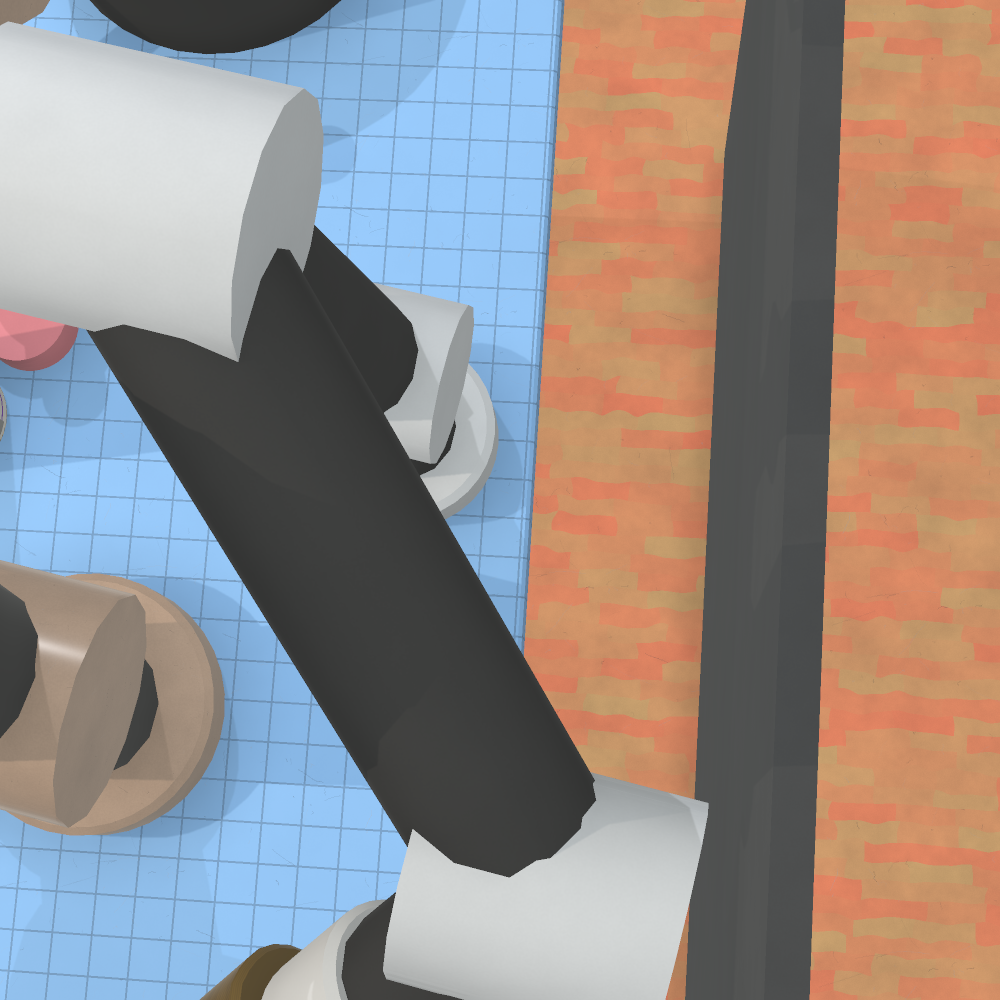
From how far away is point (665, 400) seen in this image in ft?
6.452

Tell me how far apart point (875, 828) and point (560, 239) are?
0.687 metres

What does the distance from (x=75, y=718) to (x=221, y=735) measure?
22.4 centimetres

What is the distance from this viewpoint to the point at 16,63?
1.539 ft

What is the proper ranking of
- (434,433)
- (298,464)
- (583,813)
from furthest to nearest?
(434,433) → (583,813) → (298,464)

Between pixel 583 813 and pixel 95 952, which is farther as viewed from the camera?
pixel 95 952

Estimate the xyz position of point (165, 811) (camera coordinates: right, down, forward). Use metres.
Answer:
(-0.173, 0.161, 0.982)

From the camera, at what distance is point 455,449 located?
0.980 metres

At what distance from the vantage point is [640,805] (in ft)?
1.797

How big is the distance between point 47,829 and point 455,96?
0.450 m

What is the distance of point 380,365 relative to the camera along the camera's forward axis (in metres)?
0.742

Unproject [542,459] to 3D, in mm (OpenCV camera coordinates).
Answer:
(44, -42, 1964)

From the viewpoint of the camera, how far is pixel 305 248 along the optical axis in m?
0.522

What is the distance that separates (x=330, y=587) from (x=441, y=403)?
338 millimetres

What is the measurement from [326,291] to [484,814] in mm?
187

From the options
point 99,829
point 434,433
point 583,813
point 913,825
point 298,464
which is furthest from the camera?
point 913,825

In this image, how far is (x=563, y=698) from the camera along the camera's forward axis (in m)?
1.921

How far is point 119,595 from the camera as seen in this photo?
809 mm

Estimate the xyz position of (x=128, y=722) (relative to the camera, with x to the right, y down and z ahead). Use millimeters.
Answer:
(-168, 101, 858)

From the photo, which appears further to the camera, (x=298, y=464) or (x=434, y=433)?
(x=434, y=433)

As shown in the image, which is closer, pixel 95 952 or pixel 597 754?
pixel 95 952

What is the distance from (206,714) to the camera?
0.966 m

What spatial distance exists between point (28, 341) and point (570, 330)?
3.367ft
